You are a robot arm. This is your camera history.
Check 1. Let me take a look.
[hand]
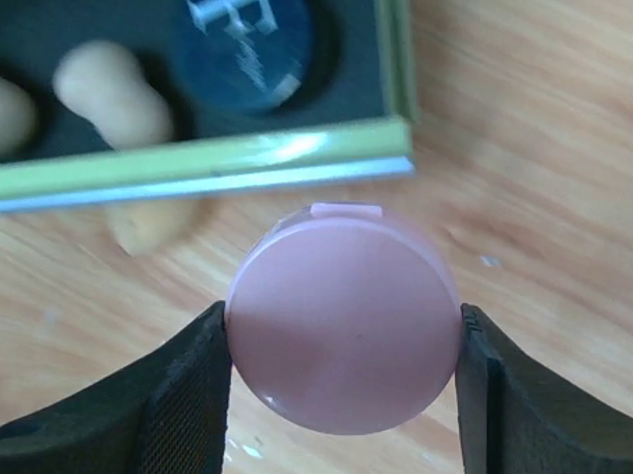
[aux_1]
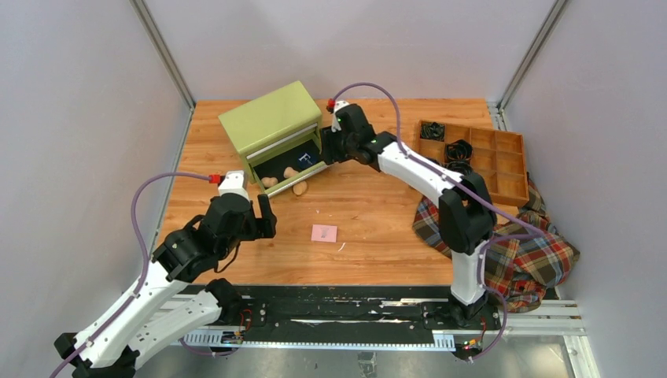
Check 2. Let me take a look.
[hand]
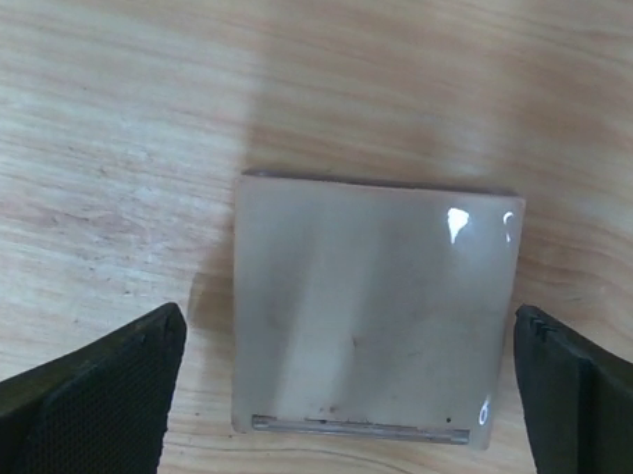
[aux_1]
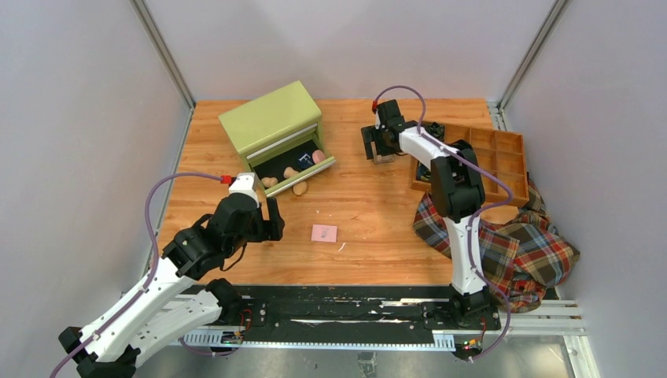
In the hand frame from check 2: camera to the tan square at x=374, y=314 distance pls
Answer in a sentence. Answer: I'd say 145 mm.
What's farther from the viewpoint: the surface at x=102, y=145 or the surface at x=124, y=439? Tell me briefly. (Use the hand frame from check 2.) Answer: Looks like the surface at x=102, y=145.
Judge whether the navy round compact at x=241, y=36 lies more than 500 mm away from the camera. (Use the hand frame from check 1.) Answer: nope
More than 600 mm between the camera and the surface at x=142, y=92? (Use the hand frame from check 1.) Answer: nope
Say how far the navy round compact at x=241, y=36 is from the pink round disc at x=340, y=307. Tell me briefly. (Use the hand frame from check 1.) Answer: approx 166 mm
